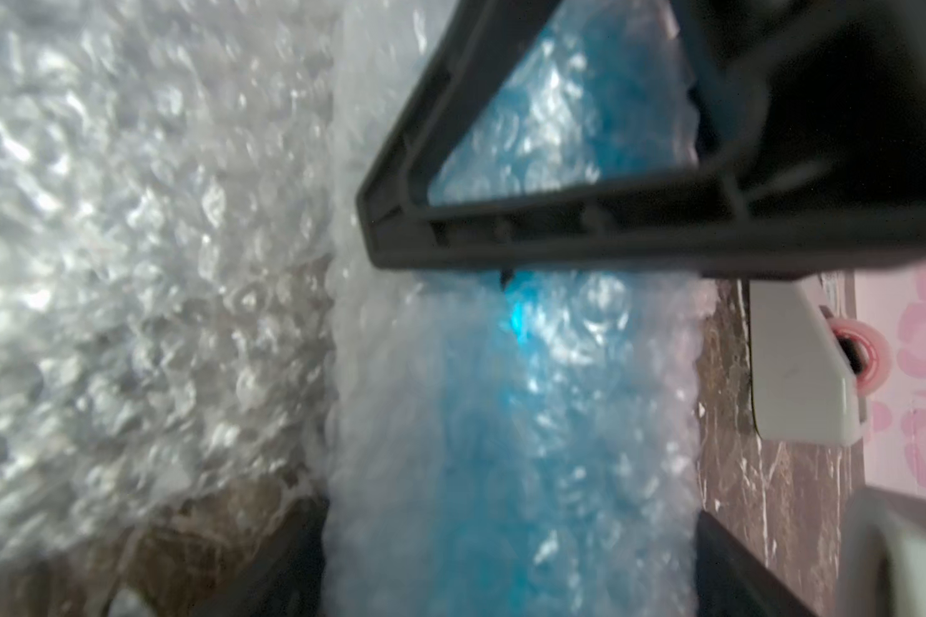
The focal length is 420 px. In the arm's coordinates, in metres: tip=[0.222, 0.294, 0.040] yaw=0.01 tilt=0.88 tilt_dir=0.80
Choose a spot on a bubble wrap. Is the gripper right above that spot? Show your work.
Bubble wrap: at (121, 51)
Going straight down, the gripper lands at: (434, 497)
Gap right in the image ~ -0.073 m
Gap up in the image ~ 0.093 m
Image right, in the arm's axes = (cos(yaw), sin(yaw)) = (cos(0.01), sin(0.01)) = (1.000, 0.010)
Image up, in the arm's axes = (-sin(yaw), cos(yaw)) = (-0.010, 1.000)
Move = gap right * image right + gap up * image up = -0.073 * (1.000, 0.010) + 0.093 * (-0.010, 1.000) = (-0.074, 0.092) m
Goal = tip + move = (0.222, 0.294) + (-0.074, 0.092) = (0.148, 0.386) m
Length of the move = sqrt((-0.074)**2 + 0.092**2) = 0.118 m
Lined up (within 0.02 m)? 0.118 >= 0.02, so no
